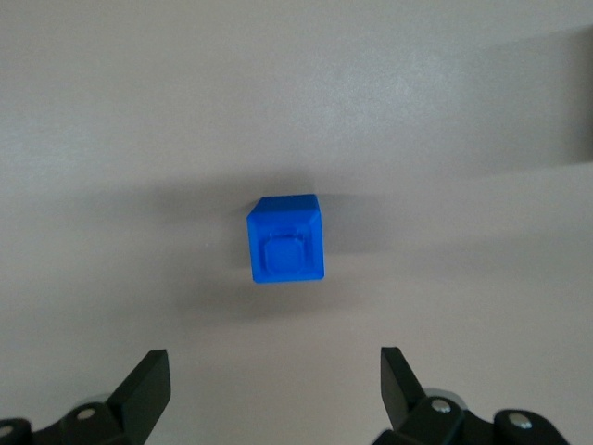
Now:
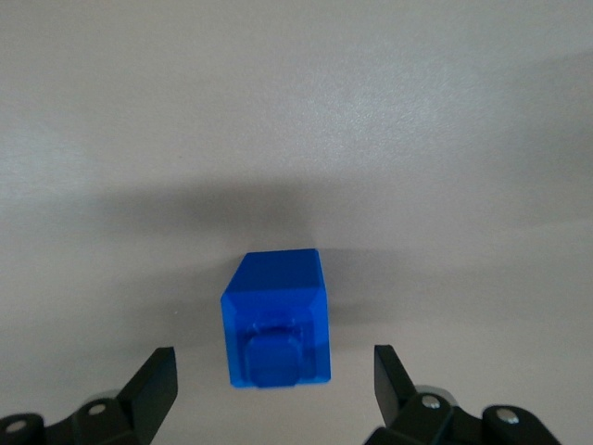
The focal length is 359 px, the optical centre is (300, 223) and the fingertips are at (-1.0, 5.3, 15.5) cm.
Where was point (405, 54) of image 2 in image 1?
[383, 41]
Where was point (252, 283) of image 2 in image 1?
[268, 208]
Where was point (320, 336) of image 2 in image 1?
[316, 243]
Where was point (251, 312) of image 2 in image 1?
[268, 226]
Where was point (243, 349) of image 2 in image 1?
[263, 248]
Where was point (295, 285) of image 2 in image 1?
[299, 209]
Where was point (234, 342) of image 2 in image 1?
[257, 247]
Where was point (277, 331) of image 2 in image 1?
[286, 236]
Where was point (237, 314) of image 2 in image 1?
[259, 226]
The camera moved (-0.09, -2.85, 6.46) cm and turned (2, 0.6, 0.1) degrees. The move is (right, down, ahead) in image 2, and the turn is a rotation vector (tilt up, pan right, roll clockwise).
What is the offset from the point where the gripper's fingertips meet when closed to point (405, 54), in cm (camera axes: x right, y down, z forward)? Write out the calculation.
In image 1: (383, 41)
Lens distortion: small
Without the rotation = (383, 41) rotated by (-2, -0.6, -0.1) degrees = (377, 57)
Disparity in x = 377 - 405 = -28 px
Pixels from centre = 377 - 300 = 77 px
Depth = (focal length * move right - pixels from centre * move ahead) / disparity = (359 * (-0.09) - 77 * 6.46) / (-28) = (-32.31 - 497.42) / (-28) = -529.73 / (-28) = 18.9 cm
Right of the camera = (x - centre x) * depth / focal length = (405 - 300) * 18.9 / 359 = 5.5 cm
Down from the camera = (y - centre y) * depth / focal length = (54 - 223) * 18.9 / 359 = -8.9 cm
Offset = (right, down, depth) - fingertips = (5.5, -8.9, 18.9) - (-1.0, 5.3, 15.5) = (6.5, -14.2, 3.4) cm
Would closing now pinch that exact spot? no
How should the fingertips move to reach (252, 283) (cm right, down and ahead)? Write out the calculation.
In image 1: (268, 208)
Lens distortion: small
Without the rotation = (268, 208) rotated by (-2, -0.6, -0.1) degrees = (264, 221)
Disparity in y = 221 - 283 = -62 px
Pixels from centre = 221 - 223 = -2 px
Depth = (focal length * move down - pixels from centre * move ahead) / disparity = (359 * (-2.85) - (-2) * 6.46) / (-62) = (-1023.15 - (-12.92)) / (-62) = -1010.23 / (-62) = 16.3 cm
Right of the camera = (x - centre x) * depth / focal length = (252 - 300) * 16.3 / 359 = -2.2 cm
Down from the camera = (y - centre y) * depth / focal length = (283 - 223) * 16.3 / 359 = 2.7 cm
Offset = (right, down, depth) - fingertips = (-2.2, 2.7, 16.3) - (-1.0, 5.3, 15.5) = (-1.2, -2.6, 0.8) cm
Would closing now pinch that exact spot? no
